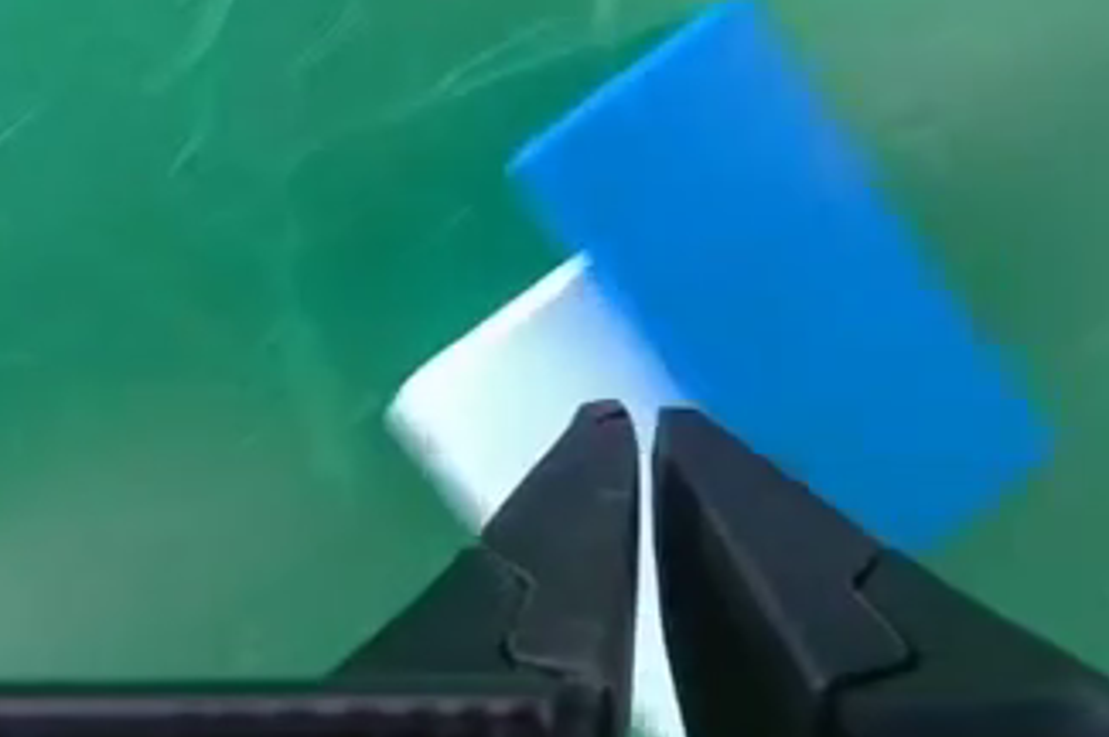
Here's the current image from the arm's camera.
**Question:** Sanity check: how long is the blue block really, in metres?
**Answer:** 0.058

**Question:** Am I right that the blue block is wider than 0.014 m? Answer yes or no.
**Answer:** yes

